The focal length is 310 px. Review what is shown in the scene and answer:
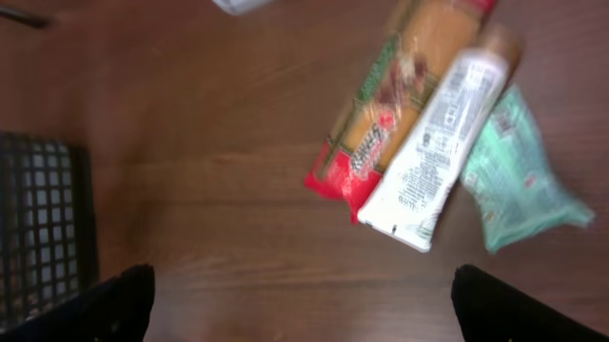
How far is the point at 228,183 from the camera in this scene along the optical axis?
481 mm

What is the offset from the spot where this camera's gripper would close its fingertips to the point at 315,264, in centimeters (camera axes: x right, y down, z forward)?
(1.8, 9.0, 31.1)

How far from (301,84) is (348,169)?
148 mm

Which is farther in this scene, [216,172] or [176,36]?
[176,36]

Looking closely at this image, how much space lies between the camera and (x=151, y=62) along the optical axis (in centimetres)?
57.7

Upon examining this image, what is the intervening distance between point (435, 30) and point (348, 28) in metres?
0.116

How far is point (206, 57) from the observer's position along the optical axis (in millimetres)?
505

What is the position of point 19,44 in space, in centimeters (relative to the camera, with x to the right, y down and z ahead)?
(-81.6, -36.3, 88.6)

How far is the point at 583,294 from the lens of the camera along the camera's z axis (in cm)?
27.2

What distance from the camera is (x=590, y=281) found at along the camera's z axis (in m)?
0.270

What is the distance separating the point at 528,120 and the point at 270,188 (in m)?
0.308

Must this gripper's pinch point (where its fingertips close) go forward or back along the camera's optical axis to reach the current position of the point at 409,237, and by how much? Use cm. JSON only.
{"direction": "forward", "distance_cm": 21.1}

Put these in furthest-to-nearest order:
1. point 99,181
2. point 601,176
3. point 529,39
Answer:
point 99,181 → point 529,39 → point 601,176

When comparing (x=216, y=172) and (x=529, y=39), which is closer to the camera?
(x=529, y=39)

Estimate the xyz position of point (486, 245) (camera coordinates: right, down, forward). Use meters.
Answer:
(0.186, 0.077, 0.308)

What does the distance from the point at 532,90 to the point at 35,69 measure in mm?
1108

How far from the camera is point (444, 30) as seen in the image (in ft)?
0.976

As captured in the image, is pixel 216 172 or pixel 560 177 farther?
pixel 216 172

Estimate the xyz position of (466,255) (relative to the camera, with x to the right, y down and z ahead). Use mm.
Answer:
(171, 89, 318)

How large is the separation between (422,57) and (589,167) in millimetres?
176

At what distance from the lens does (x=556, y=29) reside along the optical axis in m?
0.280

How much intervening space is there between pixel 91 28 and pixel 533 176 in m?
0.856

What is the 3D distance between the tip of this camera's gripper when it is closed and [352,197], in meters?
0.253

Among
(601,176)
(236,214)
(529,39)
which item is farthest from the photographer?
(236,214)

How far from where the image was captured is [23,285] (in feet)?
1.784

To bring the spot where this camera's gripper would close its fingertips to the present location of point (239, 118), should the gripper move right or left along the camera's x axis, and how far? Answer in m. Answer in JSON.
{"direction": "left", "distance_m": 0.095}

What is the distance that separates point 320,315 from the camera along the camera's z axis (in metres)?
0.403
